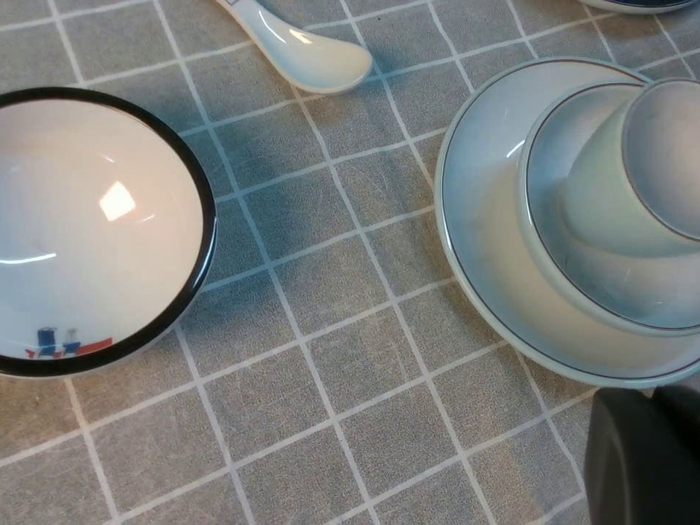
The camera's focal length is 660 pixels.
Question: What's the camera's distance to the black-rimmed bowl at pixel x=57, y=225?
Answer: Its depth is about 27.9 centimeters.

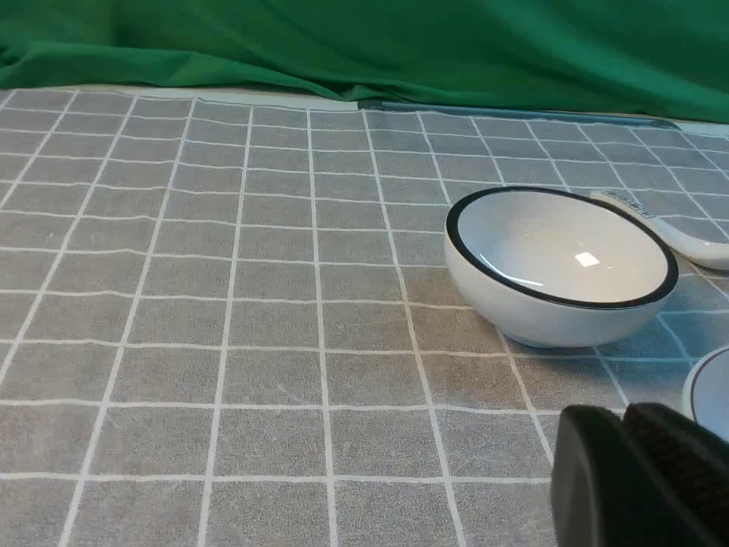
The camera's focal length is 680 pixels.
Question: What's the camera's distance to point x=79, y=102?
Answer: Its depth is about 54.5 centimeters.

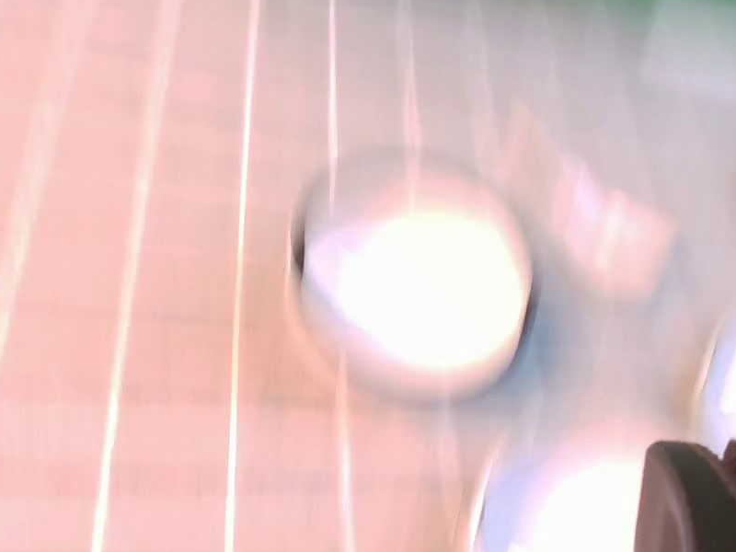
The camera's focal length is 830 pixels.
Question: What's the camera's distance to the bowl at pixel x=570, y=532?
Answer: Its depth is about 35.9 centimeters.

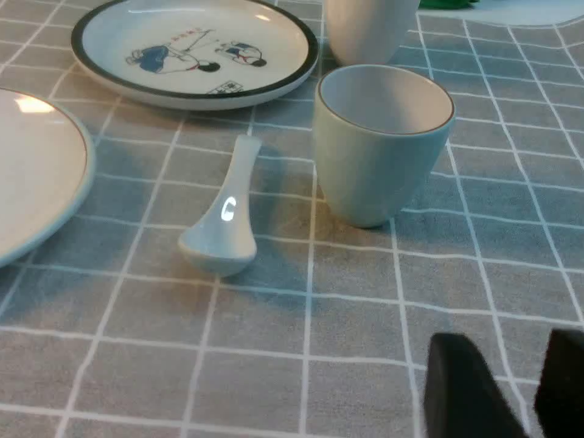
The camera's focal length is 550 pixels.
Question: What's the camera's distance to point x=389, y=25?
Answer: Its depth is about 43.6 centimeters.

